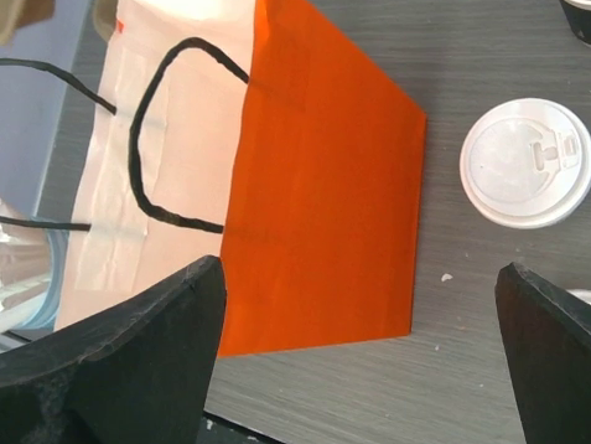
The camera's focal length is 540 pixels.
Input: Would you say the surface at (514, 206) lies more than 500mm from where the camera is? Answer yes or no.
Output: no
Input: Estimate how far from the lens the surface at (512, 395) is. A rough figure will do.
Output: ~431mm
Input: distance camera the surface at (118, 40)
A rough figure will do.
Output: ~342mm
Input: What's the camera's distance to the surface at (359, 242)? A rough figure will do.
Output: ~388mm
